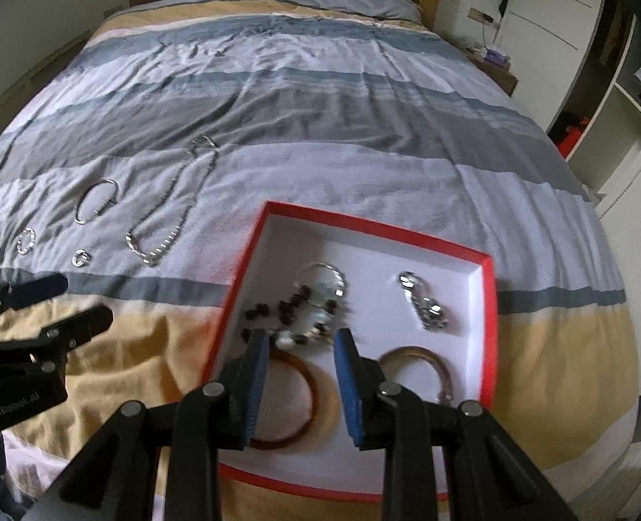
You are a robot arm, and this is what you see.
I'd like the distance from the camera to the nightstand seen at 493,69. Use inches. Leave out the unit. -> 41.5
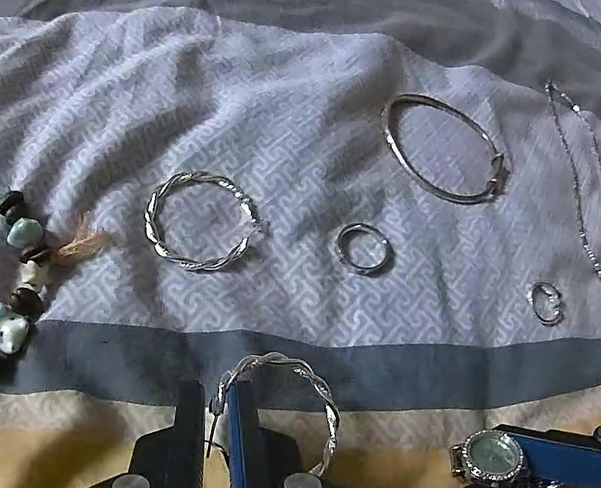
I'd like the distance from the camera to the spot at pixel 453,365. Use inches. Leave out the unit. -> 6.3
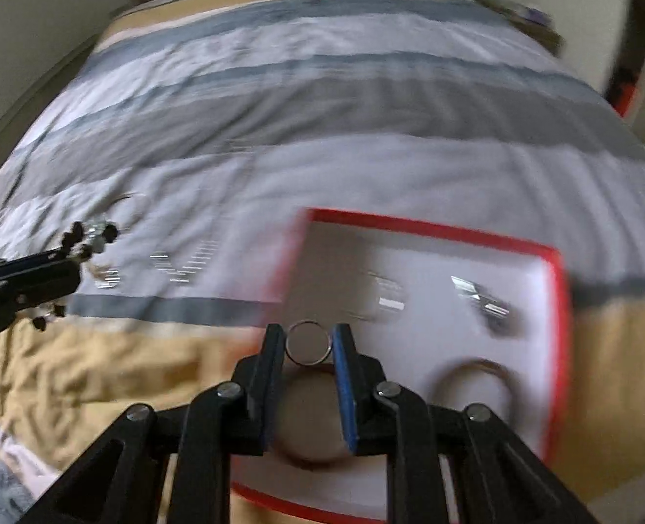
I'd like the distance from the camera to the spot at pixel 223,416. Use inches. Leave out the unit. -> 2.7
